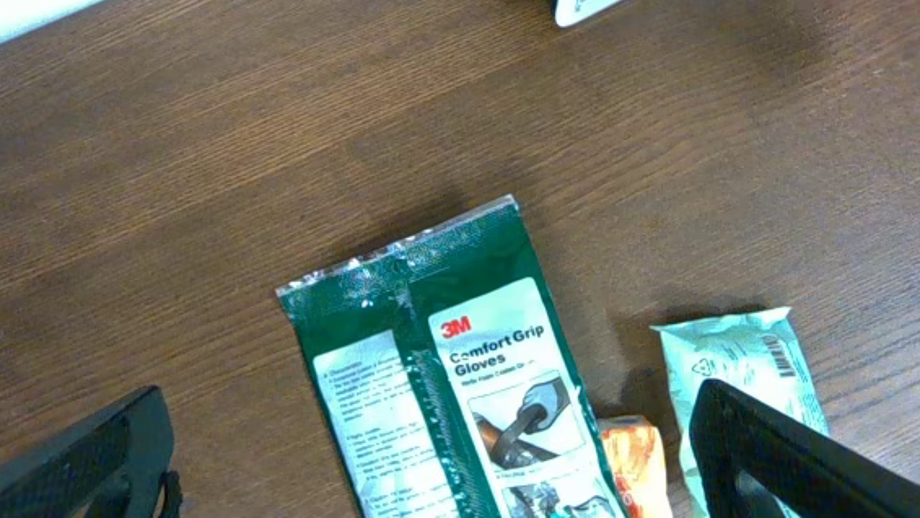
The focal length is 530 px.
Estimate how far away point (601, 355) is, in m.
0.301
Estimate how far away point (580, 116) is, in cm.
32.1
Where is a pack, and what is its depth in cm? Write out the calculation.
Position in the image: (450, 386)
Opposite edges: (336, 439), (570, 354)
Size in pixels = sqrt((570 - 336)^2 + (439 - 354)^2) = 249 px
Actual size: about 13.2 cm
Distance = focal length * actual size / size in pixels = 530 * 13.2 / 249 = 28.1 cm
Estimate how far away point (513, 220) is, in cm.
27.9
